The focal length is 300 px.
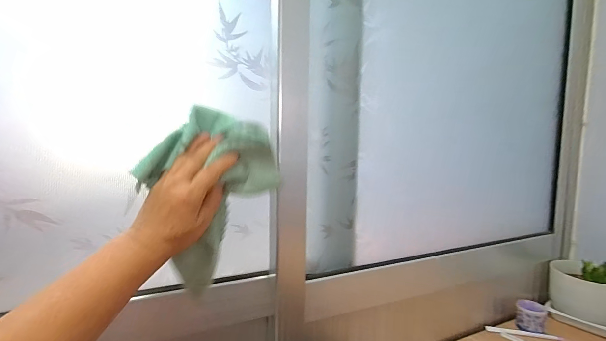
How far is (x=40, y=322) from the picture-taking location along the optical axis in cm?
22.6

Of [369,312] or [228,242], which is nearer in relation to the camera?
[228,242]

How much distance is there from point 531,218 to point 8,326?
3.074ft

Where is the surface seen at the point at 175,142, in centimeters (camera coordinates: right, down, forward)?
(-15.9, -3.5, 37.3)

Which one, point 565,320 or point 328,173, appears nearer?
point 328,173

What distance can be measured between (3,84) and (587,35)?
1.064 metres

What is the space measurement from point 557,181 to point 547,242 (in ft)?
0.488

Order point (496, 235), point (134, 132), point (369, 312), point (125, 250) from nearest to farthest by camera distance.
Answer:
point (125, 250)
point (134, 132)
point (369, 312)
point (496, 235)

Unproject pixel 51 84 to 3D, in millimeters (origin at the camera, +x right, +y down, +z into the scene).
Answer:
(-310, -106, 370)

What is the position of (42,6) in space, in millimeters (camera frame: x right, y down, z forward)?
(-305, -192, 352)

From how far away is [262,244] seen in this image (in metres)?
0.450

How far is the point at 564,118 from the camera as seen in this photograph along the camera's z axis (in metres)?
0.709

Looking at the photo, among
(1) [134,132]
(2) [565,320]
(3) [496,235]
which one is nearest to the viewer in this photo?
(1) [134,132]

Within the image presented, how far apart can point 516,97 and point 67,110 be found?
94.0 cm

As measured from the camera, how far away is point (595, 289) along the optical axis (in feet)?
2.075

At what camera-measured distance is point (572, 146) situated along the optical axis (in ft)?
2.353

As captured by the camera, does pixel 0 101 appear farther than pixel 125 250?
Yes

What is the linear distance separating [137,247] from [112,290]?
0.145ft

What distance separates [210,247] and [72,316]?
158 mm

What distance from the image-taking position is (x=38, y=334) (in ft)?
0.726

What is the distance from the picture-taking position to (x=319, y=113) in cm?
44.8

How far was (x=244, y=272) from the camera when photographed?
1.454ft

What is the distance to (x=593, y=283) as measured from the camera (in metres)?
0.635
